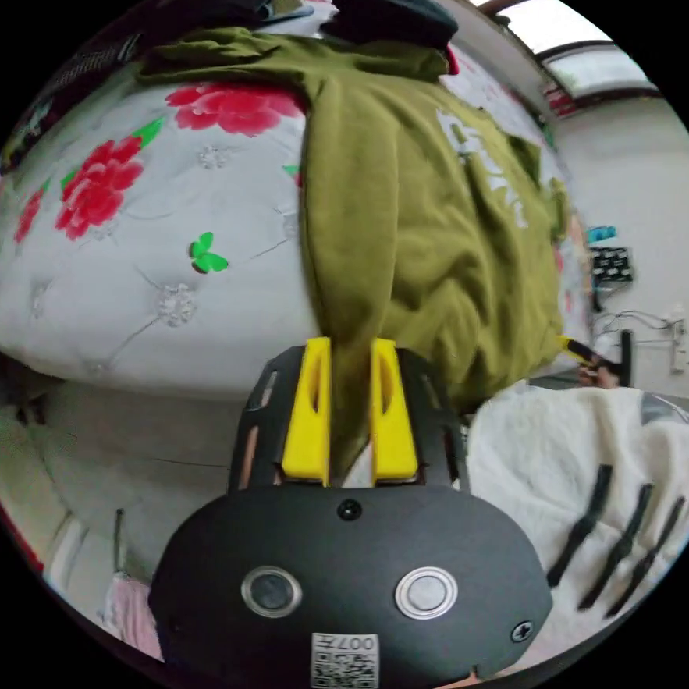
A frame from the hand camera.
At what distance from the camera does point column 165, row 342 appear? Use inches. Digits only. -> 5.6
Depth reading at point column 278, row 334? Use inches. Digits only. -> 6.8
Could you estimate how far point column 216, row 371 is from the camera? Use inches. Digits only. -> 6.2
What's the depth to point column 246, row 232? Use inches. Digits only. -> 6.2
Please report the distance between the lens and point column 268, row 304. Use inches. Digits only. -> 6.6
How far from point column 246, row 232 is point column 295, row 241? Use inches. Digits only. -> 1.7
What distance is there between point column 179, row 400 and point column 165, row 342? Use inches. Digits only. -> 2.0
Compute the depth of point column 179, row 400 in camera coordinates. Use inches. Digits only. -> 6.0
